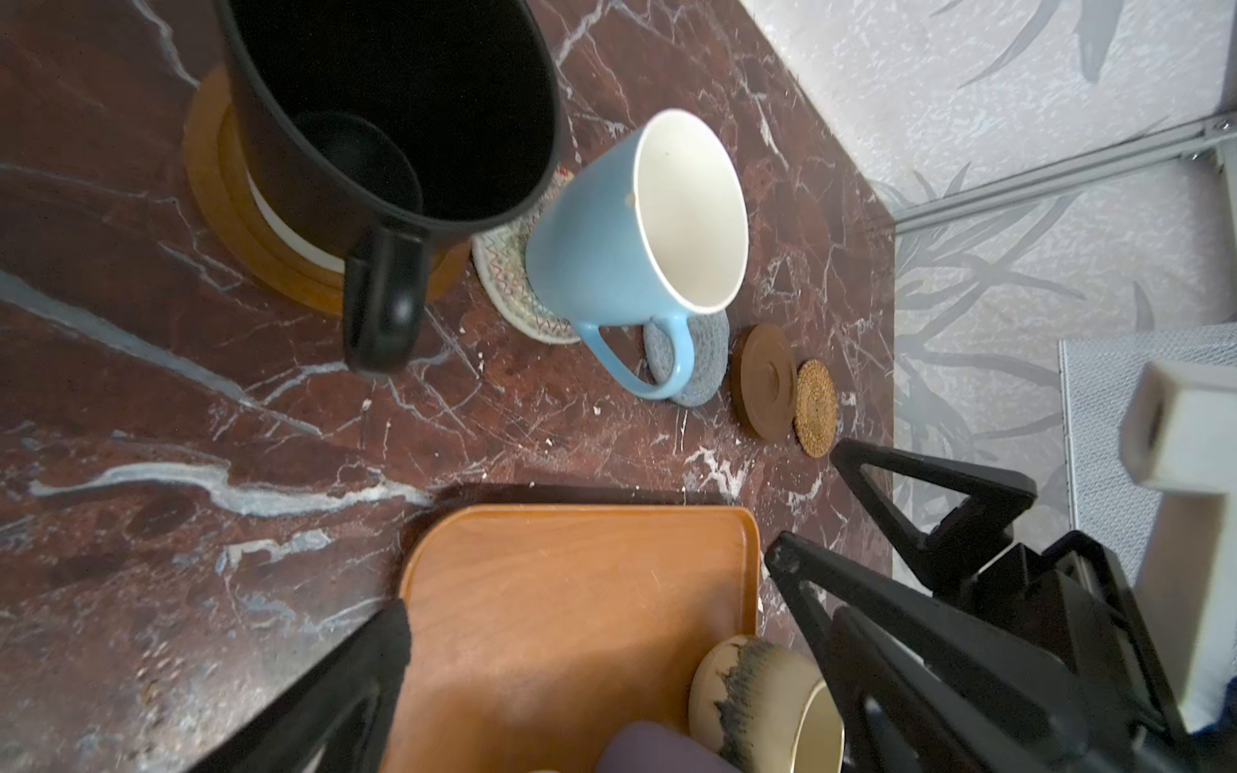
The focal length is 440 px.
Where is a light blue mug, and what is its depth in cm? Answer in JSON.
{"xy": [638, 245], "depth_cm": 17.3}
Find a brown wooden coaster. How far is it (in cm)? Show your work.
Pixel: (818, 398)
Opposite edges: (812, 456), (820, 363)
Size in the image = sqrt((820 - 812)**2 + (456 - 363)**2) = 93 px
Physical size ~ 10.5 cm
Distance from the camera = focal length * physical size / size in the image = 440 * 10.5 / 93 = 49.7 cm
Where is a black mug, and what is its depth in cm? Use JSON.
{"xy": [397, 100], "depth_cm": 18.0}
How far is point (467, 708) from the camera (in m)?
0.222
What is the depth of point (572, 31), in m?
0.294
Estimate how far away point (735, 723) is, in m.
0.283
